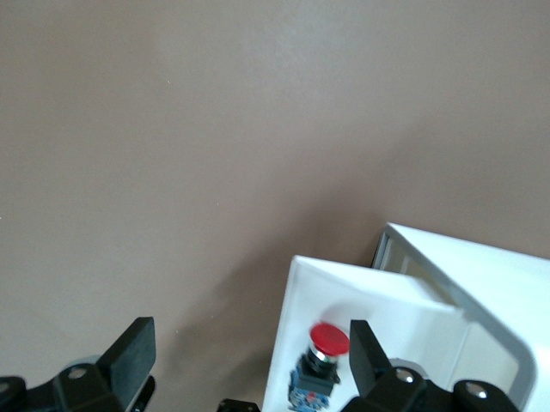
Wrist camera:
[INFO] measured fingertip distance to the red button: 13.8 centimetres
